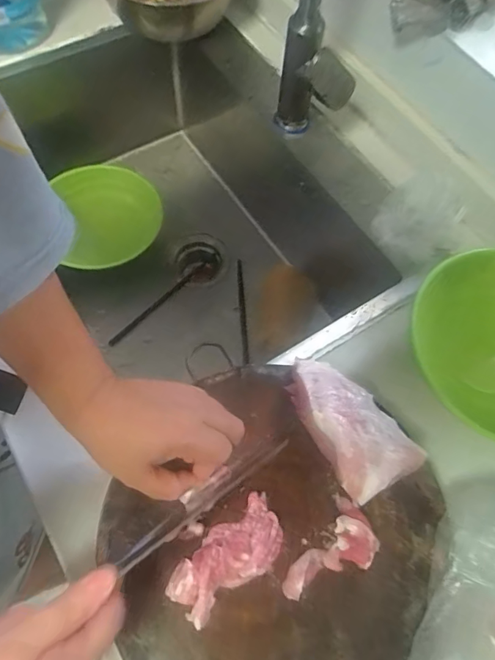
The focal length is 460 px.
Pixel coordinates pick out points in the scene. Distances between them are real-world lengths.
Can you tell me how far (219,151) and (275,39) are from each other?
21.0 centimetres

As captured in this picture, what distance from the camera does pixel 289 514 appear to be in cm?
38.9

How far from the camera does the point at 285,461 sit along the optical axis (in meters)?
0.407

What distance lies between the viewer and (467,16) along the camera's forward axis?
19.01 inches

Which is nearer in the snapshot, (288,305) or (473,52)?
(473,52)

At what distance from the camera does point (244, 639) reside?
0.349 metres

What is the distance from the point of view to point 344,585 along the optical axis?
0.366m

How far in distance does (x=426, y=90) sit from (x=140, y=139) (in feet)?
1.798

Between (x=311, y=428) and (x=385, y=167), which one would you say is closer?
(x=311, y=428)

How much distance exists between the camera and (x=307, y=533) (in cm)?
38.1

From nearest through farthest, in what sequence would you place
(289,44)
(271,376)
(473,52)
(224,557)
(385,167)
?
(224,557) < (271,376) < (473,52) < (289,44) < (385,167)

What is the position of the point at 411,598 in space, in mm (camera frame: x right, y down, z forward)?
(129, 210, 363)

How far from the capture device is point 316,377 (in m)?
0.413

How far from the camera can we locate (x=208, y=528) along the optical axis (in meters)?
0.378

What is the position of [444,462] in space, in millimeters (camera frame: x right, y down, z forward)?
(190, 128, 447)

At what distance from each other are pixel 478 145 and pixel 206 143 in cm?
50.0

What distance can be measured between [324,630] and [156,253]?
0.622 m

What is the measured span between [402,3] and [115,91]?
0.538 m

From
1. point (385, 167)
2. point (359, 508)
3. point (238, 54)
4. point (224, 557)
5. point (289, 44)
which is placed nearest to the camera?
point (224, 557)

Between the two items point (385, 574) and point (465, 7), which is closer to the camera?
point (385, 574)

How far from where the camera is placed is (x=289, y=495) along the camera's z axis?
0.396 m

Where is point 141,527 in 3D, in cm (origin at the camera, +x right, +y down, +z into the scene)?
(-8.6, 16.0, 37.6)

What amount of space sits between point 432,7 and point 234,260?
0.420 metres
